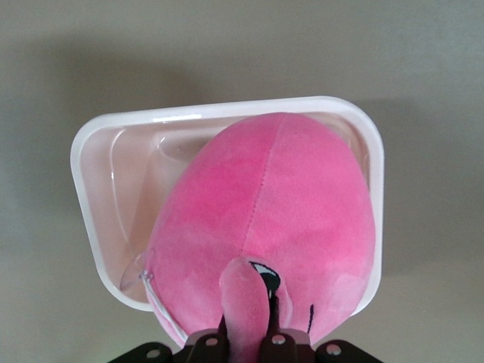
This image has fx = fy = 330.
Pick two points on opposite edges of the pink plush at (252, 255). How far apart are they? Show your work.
Real size ≈ 16.3 cm
Edges: (172, 336), (352, 156)
Apparent size = √((352 − 172)² + (336 − 156)²) = 255 px
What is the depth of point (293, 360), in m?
0.10
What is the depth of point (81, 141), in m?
0.34
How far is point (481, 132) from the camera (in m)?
0.41
